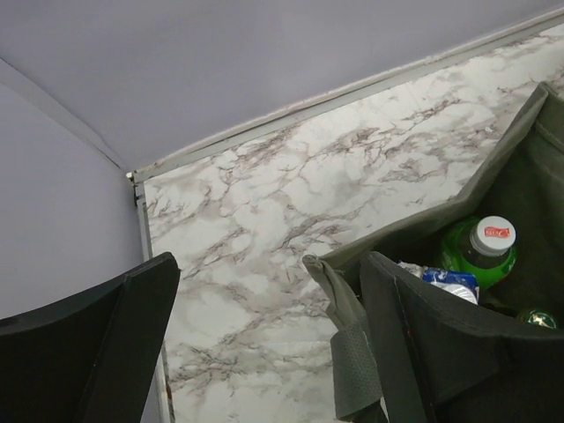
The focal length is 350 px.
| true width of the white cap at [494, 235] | 3.3 cm. |
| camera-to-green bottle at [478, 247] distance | 28.7 cm. |
